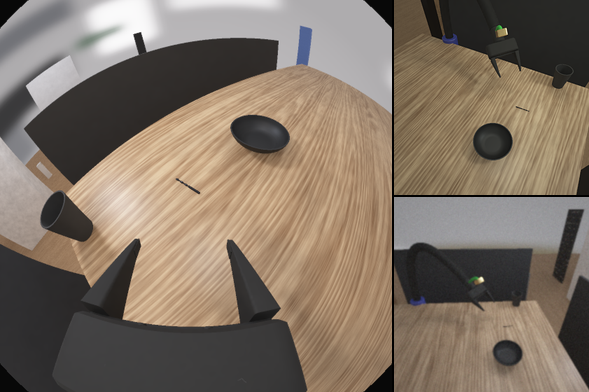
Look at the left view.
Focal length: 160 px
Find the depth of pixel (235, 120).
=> 32.4 centimeters, roughly.
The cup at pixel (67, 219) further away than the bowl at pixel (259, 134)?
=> no
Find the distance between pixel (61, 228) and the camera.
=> It's about 18.6 centimeters away.
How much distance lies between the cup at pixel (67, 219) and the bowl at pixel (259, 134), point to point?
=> 41.9 centimeters or so.
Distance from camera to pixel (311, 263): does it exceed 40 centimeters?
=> no
